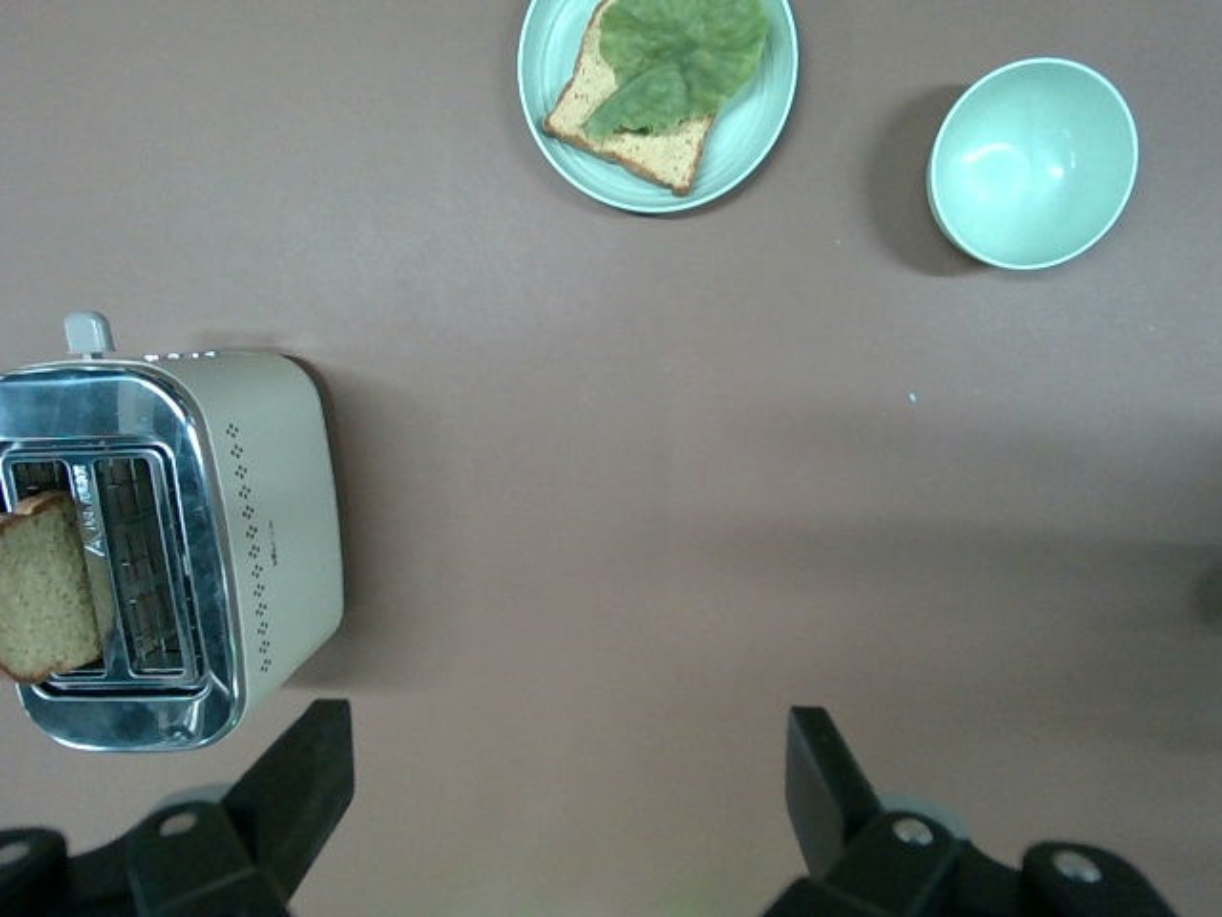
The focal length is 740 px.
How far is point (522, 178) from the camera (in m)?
0.564
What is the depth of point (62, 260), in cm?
59.4
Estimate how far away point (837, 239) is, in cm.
56.0
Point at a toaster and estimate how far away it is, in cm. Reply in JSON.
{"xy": [193, 457], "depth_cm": 44.1}
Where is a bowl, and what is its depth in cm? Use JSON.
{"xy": [1033, 161], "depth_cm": 53.0}
